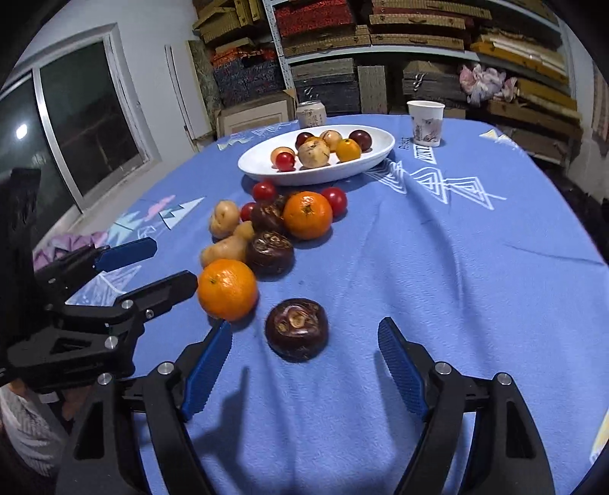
For the paper cup, the stationary target, which direction must the orange @ (307, 212) be moved horizontally in the image?
right
Is the width of the orange @ (307, 212) over 28 millimetres? Reply YES or NO.
YES
Does the paper cup have to move farther from or closer to the camera to get to the orange @ (307, 212)?
closer
